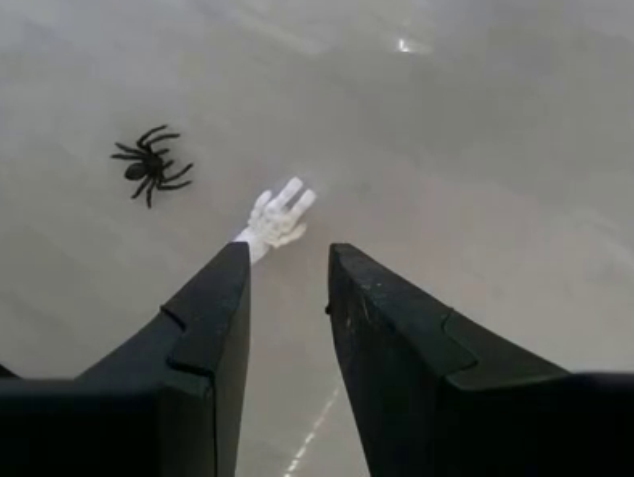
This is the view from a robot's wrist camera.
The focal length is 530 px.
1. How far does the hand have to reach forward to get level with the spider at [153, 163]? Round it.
3 inches
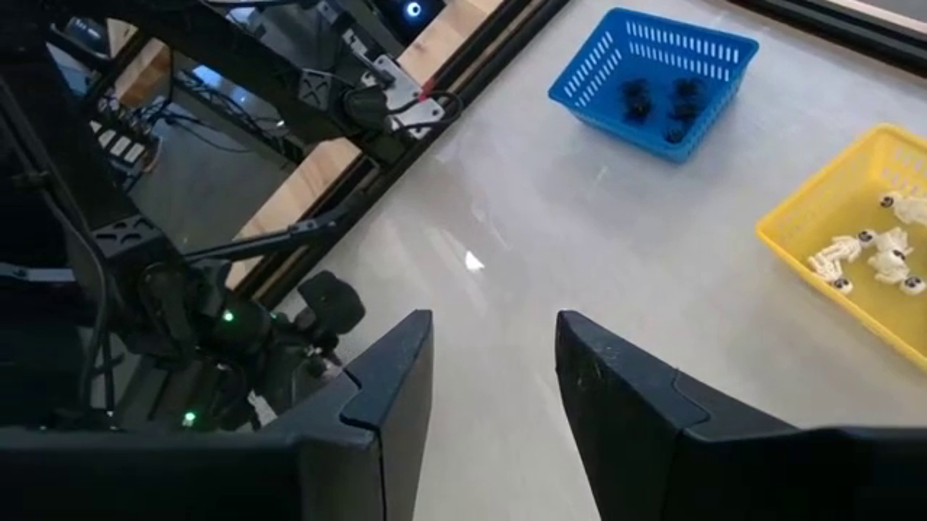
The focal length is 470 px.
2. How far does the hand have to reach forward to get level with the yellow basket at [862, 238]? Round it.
9 inches
